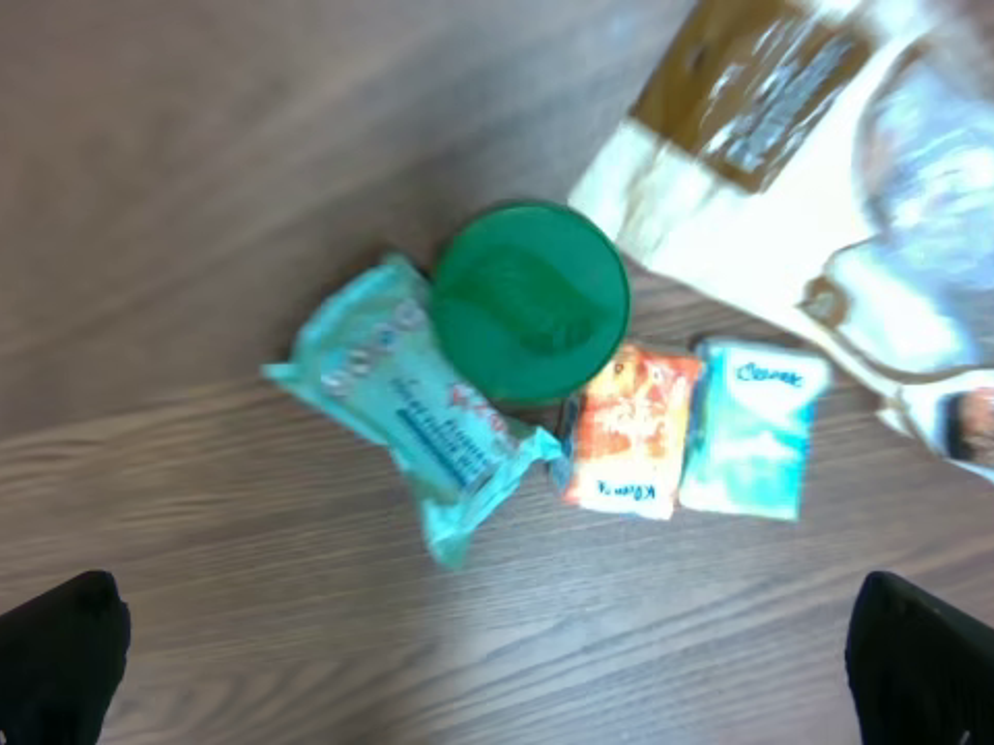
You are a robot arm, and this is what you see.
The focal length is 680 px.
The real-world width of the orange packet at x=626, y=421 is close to 5.2 cm.
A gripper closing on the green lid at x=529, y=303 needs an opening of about 6.4 cm.
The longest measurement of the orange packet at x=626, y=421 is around 7.4 cm.
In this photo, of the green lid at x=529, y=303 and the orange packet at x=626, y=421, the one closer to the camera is the green lid.
